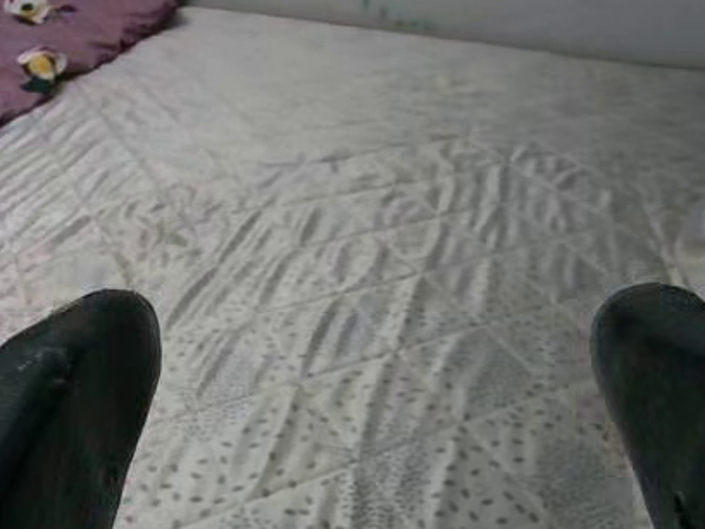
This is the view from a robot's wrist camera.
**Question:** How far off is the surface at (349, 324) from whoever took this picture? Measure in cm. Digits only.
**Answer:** 67

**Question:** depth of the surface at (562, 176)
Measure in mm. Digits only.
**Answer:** 959

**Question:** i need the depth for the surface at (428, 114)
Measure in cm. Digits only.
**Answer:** 111

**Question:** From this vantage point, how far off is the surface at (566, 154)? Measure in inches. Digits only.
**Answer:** 40

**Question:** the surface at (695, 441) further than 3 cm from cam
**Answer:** Yes

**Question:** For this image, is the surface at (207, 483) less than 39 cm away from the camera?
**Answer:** No

